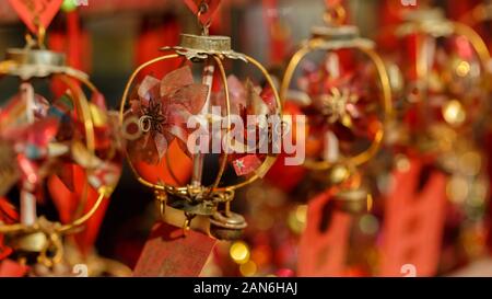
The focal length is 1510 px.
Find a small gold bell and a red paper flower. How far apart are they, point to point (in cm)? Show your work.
Small gold bell: pixel (226, 226), depth ≈ 57.8 cm
Red paper flower: pixel (244, 108), depth ≈ 57.5 cm
Difference in the image plane ≈ 4.5 cm
Depth difference = 57.8 - 57.5 = 0.3 cm
Total distance = sqrt(difference in the image plane^2 + depth difference^2) = sqrt(4.5^2 + 0.3^2) = 4.5 cm
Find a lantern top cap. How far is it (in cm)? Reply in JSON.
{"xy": [36, 57], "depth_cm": 58.6}
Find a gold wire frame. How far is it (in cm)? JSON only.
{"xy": [227, 105], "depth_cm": 56.0}
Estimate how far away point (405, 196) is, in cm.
76.6
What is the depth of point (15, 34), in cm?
72.1
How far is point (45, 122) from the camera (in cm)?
58.2
